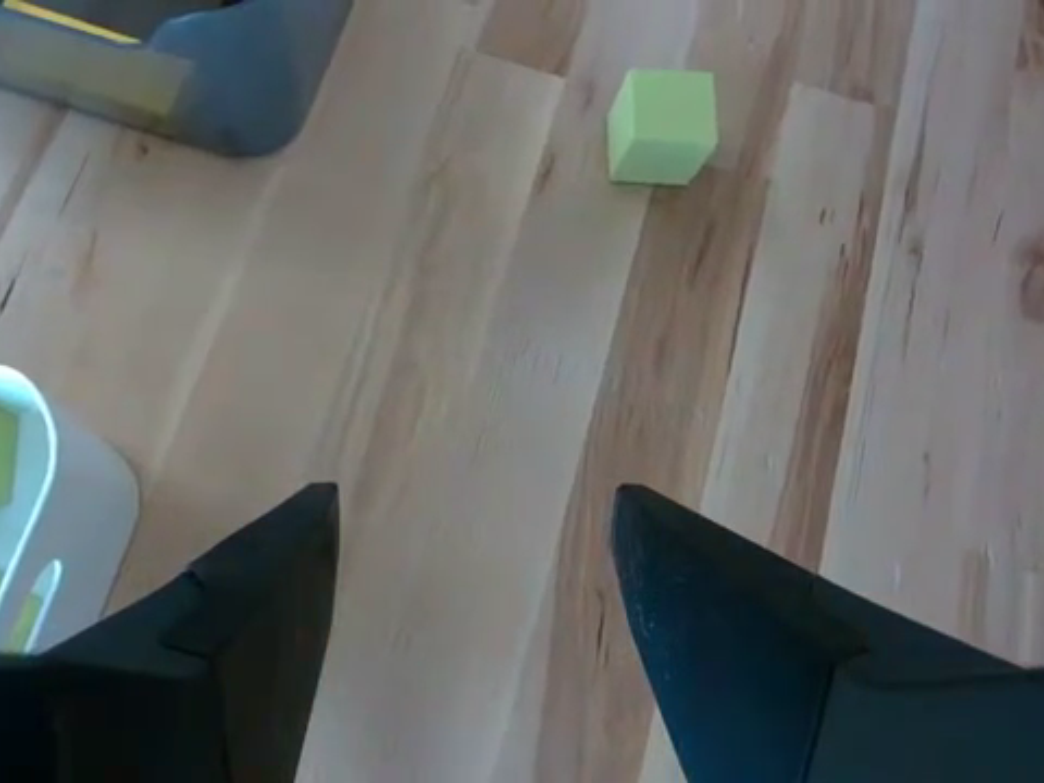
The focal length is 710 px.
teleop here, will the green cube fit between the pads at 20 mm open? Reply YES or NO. NO
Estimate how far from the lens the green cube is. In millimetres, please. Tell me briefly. It's roughly 245 mm from the lens.
